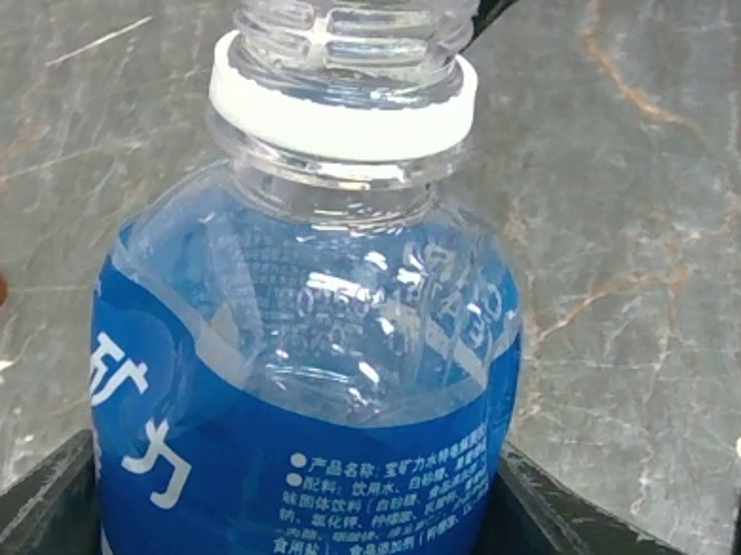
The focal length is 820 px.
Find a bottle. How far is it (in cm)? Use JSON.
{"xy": [308, 322], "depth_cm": 9.7}
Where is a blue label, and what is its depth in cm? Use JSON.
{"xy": [291, 521], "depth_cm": 10.1}
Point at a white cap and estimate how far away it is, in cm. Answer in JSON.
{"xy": [331, 132], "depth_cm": 9.0}
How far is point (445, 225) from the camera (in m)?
0.105
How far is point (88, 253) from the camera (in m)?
0.419
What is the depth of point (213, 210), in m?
0.103
